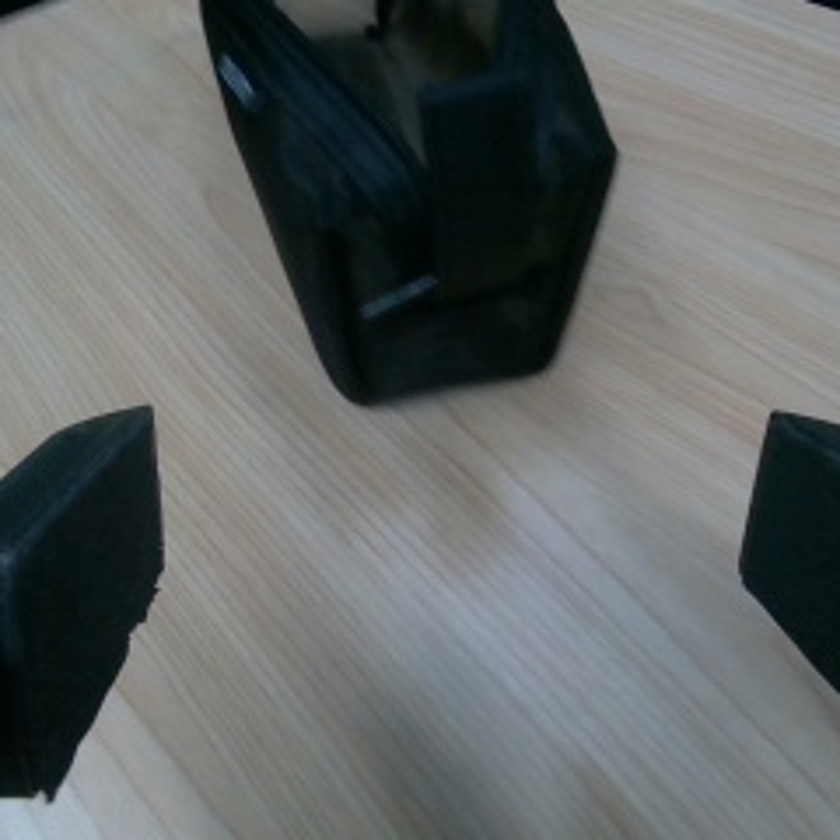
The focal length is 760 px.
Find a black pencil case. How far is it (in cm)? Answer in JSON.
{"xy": [418, 169], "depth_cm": 14.4}
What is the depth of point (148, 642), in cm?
15.5
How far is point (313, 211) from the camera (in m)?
0.145
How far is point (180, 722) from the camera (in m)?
0.144
